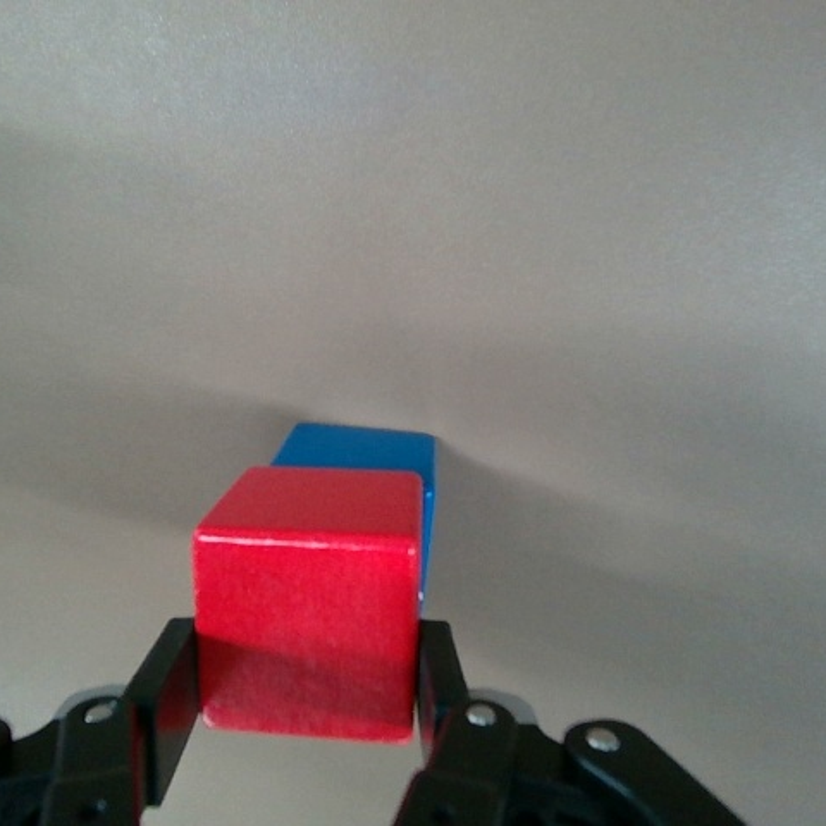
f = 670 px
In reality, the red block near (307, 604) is 4.9 cm wide.
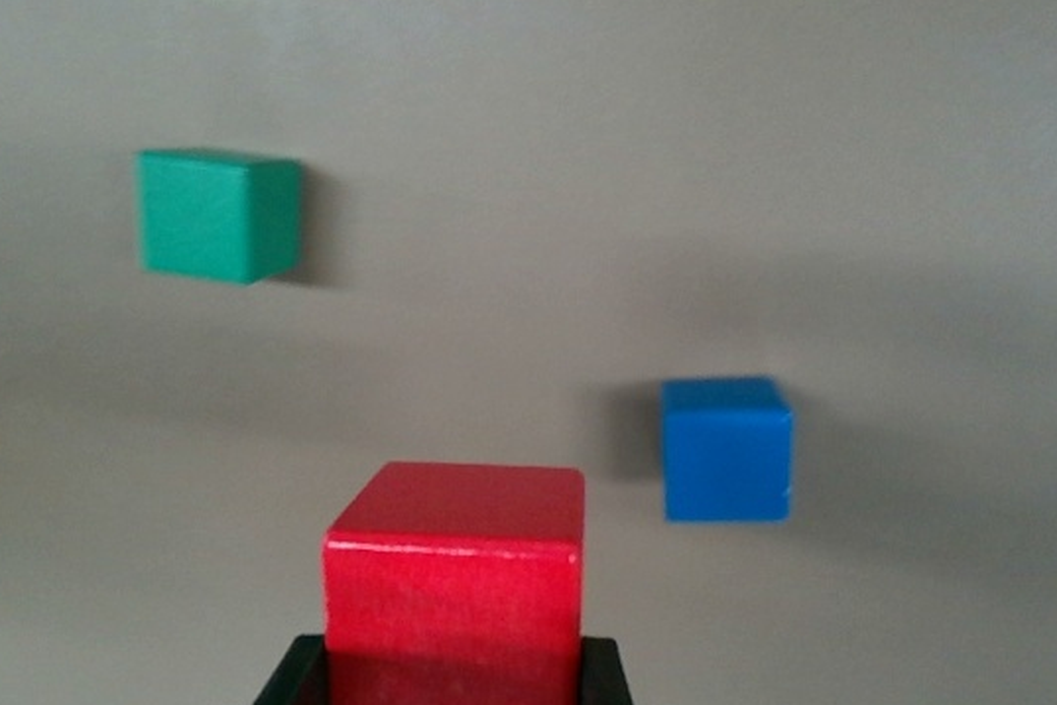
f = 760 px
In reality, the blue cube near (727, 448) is 5.2 cm wide.
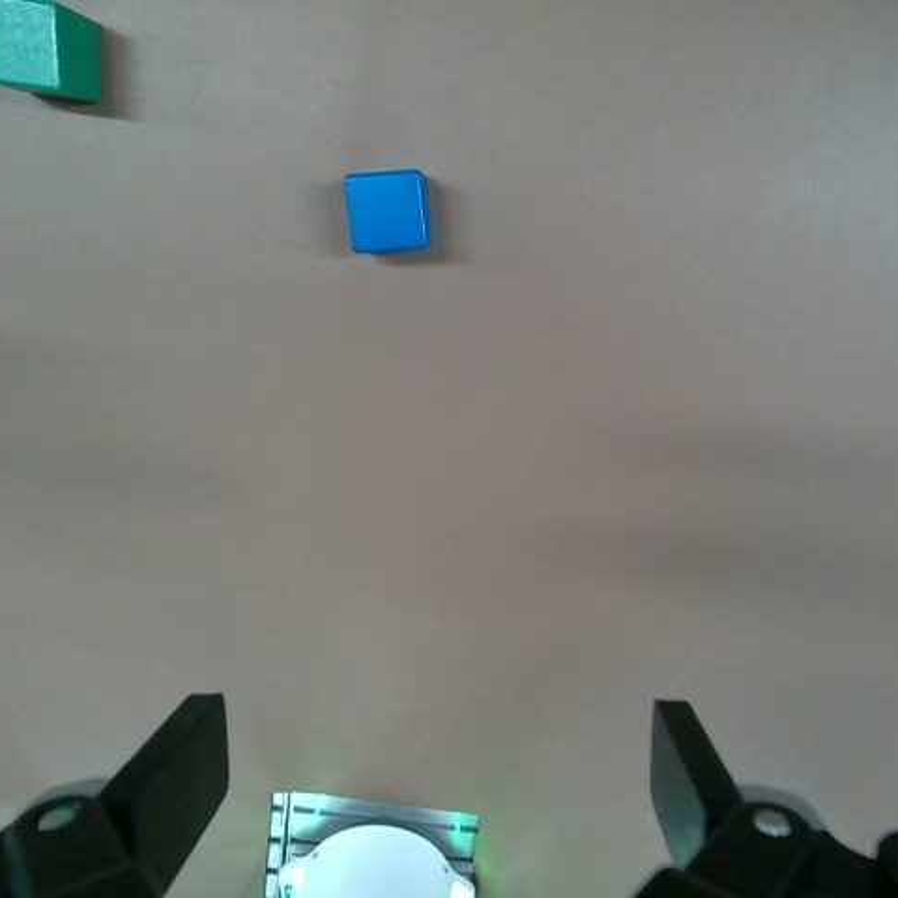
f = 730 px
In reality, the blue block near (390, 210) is 5.4 cm wide.
